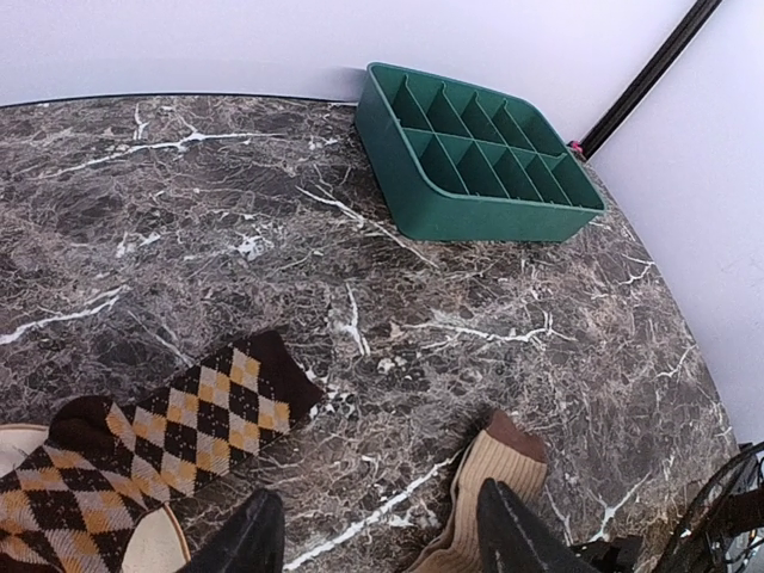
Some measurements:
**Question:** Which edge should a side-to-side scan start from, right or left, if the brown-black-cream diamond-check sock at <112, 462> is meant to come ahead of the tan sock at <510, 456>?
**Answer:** left

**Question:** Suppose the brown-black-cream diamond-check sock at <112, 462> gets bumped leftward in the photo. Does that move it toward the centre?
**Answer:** no

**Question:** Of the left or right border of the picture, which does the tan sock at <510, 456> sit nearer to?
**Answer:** right

